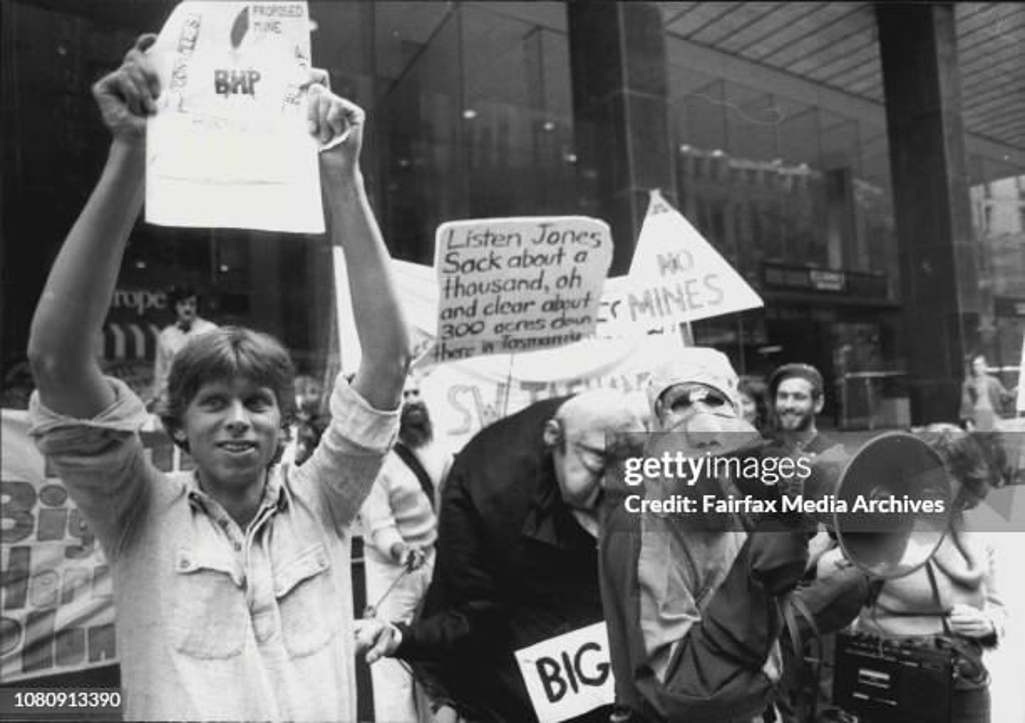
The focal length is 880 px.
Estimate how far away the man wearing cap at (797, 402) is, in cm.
336.5
